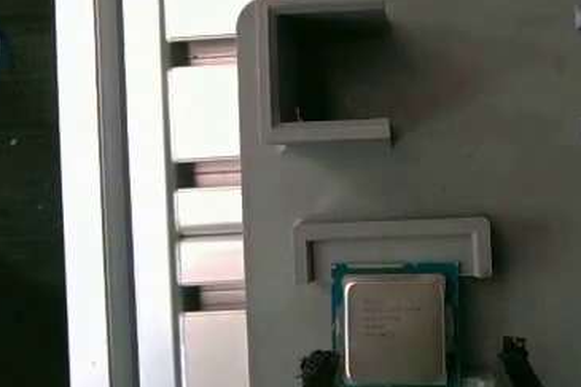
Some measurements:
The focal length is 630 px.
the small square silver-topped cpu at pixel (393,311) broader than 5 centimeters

No

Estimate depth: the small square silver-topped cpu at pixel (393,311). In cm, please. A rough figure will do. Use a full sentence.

Along the camera's viewing axis, the small square silver-topped cpu at pixel (393,311) is 18 centimeters out.

